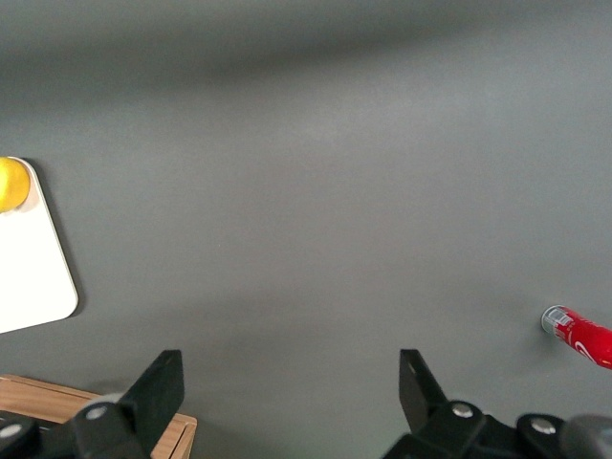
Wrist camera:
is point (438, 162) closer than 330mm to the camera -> no
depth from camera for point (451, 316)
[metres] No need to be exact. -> ~0.62m
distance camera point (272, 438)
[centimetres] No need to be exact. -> ~64cm
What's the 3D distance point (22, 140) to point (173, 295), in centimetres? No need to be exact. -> ~33cm
